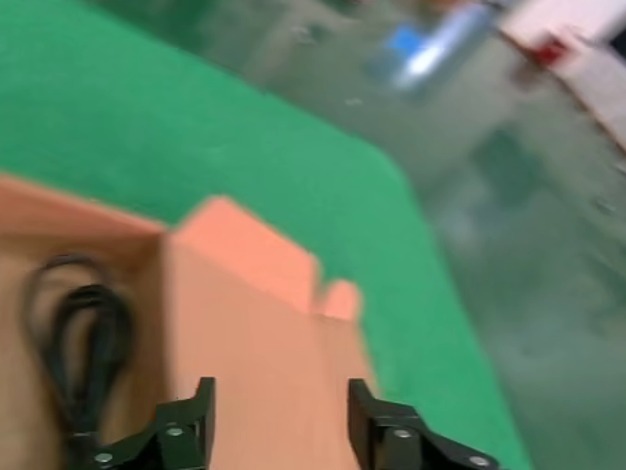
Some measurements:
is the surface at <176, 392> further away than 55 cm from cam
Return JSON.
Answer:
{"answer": false}
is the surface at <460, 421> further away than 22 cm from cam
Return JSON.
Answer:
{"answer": true}
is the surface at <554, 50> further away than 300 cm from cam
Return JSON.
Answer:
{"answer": true}
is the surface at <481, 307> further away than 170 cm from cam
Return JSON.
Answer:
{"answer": true}
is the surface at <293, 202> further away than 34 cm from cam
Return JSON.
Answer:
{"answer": true}
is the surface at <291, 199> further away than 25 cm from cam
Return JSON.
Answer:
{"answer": true}
